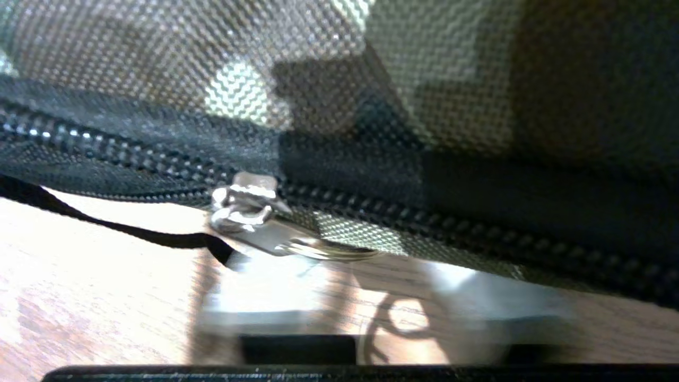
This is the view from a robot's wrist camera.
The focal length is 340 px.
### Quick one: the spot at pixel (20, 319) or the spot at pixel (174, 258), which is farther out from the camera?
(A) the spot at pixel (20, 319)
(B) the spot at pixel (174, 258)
(A) the spot at pixel (20, 319)

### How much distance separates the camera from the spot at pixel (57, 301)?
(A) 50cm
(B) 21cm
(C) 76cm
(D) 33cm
(D) 33cm

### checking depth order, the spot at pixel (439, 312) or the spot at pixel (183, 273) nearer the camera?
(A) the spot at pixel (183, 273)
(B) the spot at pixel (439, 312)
(B) the spot at pixel (439, 312)

